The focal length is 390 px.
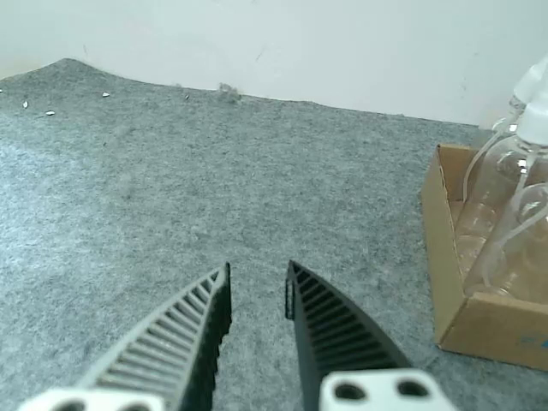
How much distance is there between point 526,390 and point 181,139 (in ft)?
1.187

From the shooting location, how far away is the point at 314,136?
42.5cm

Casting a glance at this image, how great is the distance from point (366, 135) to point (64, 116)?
0.351 m

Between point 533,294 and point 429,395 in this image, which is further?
point 533,294

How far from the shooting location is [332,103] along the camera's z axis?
481mm

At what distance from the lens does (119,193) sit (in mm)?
349

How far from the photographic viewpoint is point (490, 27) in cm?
38.8

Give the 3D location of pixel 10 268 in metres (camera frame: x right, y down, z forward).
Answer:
(-0.192, 0.045, 0.283)

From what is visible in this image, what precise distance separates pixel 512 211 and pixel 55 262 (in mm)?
314

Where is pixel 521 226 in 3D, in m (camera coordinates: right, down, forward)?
(0.148, 0.012, 0.232)

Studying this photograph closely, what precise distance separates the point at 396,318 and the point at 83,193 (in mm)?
284

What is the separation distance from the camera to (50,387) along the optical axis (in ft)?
0.718

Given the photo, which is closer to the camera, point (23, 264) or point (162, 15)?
point (23, 264)

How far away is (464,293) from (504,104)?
12.43 inches

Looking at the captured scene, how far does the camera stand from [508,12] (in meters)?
0.374

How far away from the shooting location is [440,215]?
0.274m

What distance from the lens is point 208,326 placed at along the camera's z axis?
9.8 cm

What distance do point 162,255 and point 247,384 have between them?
0.119 metres

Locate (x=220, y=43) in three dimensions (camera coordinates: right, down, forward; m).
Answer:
(-0.065, -0.200, 0.472)

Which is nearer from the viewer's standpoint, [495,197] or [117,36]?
[495,197]

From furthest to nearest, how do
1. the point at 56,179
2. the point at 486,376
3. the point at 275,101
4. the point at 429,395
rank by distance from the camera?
the point at 275,101
the point at 56,179
the point at 486,376
the point at 429,395

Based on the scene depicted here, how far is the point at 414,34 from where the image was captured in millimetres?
410

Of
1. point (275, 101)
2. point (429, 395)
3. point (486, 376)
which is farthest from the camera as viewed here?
point (275, 101)
